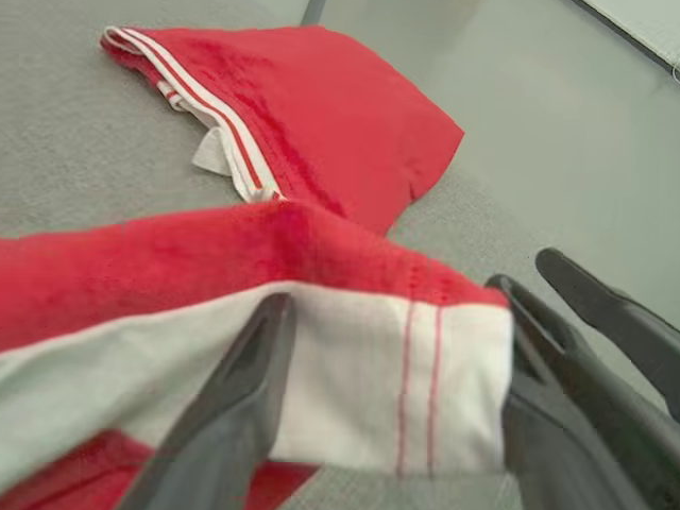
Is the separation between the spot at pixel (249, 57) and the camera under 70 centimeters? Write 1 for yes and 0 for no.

1

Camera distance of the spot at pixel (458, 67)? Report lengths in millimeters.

about 1981 millimeters

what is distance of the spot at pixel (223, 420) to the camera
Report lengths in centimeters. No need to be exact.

about 7 centimeters

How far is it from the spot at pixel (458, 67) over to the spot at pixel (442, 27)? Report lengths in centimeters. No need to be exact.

about 37 centimeters

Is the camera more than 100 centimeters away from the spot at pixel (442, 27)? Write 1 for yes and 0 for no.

1

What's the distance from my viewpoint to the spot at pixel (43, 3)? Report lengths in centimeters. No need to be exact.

about 34 centimeters

